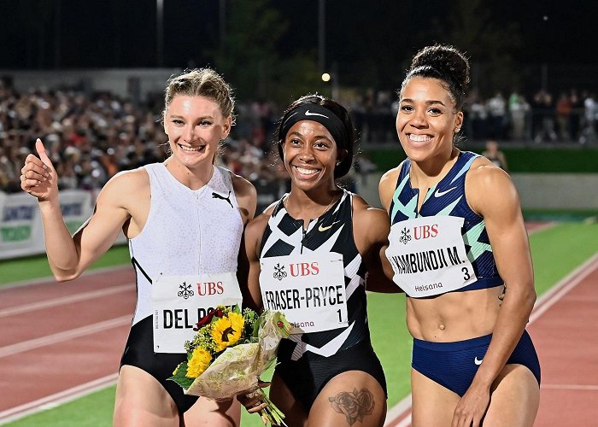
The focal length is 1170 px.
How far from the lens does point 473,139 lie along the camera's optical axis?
32.7m

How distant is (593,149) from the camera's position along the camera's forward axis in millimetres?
31297

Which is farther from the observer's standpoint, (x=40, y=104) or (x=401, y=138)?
(x=40, y=104)

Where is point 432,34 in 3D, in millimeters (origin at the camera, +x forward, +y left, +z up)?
(43844, -5010, 6707)

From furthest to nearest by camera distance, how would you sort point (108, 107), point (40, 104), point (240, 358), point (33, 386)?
point (108, 107) → point (40, 104) → point (33, 386) → point (240, 358)

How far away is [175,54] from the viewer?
4219 centimetres

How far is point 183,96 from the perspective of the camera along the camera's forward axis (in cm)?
460

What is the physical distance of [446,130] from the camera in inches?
170

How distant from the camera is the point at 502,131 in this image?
1287 inches

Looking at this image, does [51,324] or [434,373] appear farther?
[51,324]

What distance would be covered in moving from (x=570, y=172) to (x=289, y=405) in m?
27.9

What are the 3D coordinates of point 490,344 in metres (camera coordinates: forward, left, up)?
(4.12, -0.68, -0.46)

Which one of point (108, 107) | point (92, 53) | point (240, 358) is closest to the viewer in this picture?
point (240, 358)

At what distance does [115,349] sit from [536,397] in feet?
21.6

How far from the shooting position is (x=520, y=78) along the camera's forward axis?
35250 mm

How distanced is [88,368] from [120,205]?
525cm

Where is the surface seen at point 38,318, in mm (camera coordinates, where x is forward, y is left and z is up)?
(12242, 2731, -1095)

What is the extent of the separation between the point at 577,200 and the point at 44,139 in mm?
16132

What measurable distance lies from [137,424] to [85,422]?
353cm

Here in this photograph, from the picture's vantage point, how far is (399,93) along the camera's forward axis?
4.58m

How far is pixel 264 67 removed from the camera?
3631 centimetres

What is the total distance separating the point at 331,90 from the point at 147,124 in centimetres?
1087

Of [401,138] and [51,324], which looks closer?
[401,138]
